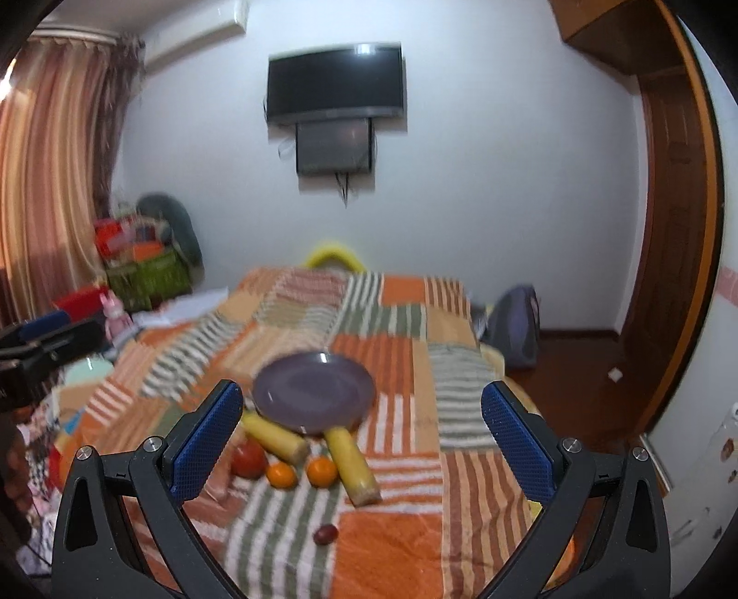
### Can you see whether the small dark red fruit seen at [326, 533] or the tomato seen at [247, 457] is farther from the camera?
Probably the tomato.

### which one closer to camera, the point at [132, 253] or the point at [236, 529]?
The point at [236, 529] is closer.

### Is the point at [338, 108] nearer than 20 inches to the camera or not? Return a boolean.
false

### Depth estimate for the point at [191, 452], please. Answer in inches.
Around 2.7 inches.

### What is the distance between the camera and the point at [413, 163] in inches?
I'd say 52.5 inches.

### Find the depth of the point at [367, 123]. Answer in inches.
Roughly 47.6 inches from the viewpoint.

